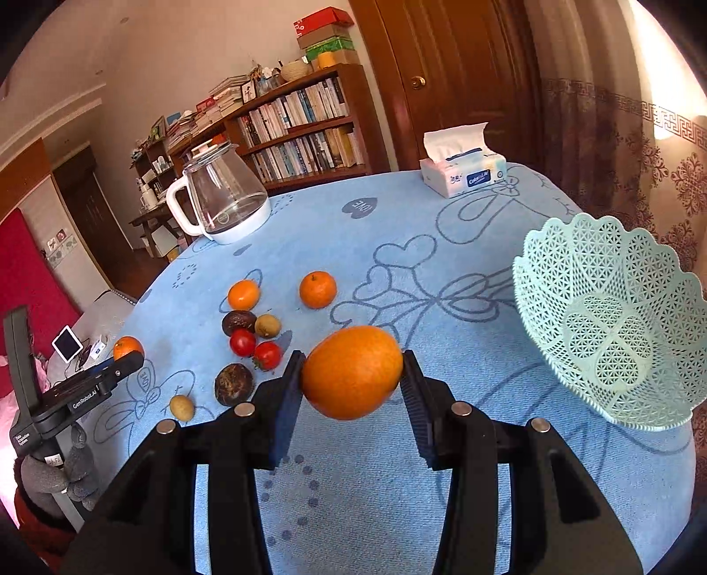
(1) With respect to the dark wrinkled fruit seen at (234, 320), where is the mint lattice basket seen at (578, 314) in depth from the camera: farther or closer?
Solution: closer
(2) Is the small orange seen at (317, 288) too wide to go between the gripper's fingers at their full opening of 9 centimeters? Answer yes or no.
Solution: no
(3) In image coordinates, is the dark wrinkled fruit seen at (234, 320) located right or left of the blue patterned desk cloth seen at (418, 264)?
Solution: left
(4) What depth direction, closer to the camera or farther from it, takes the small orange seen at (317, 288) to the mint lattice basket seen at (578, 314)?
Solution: closer
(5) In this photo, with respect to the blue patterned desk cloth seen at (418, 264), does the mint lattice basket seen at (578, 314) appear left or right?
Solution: right
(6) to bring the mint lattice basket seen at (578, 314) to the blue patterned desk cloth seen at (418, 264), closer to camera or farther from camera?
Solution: farther
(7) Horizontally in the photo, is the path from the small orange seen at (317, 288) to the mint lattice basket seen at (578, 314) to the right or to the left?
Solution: right
